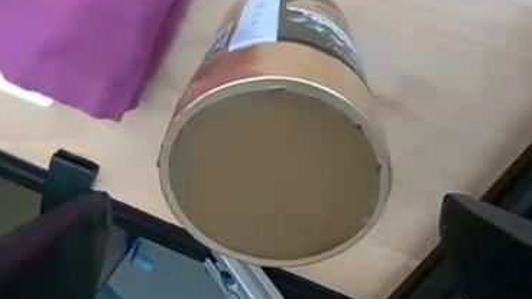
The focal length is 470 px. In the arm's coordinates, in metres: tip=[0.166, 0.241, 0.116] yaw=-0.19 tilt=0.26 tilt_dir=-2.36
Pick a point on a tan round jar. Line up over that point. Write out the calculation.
Tan round jar: pixel (275, 162)
Going straight down, the gripper lands at: (278, 180)
Gap right in the picture ≈ -0.002 m
Gap up in the picture ≈ 0.005 m
Picture right, in the arm's axes = (cos(yaw), sin(yaw)) = (cos(-0.19), sin(-0.19)) = (0.982, -0.189)
Picture up, in the arm's axes = (-sin(yaw), cos(yaw)) = (0.189, 0.982)
Move = gap right × picture right + gap up × picture up = -0.002 × (0.982, -0.189) + 0.005 × (0.189, 0.982) = (-0.001, 0.005) m
Target = tip + move = (0.166, 0.241) + (-0.001, 0.005) = (0.165, 0.246) m
Distance to move = √((-0.001)² + 0.005²) = 0.005 m
Already lined up (within 0.02 m)? 0.005 < 0.02, so yes
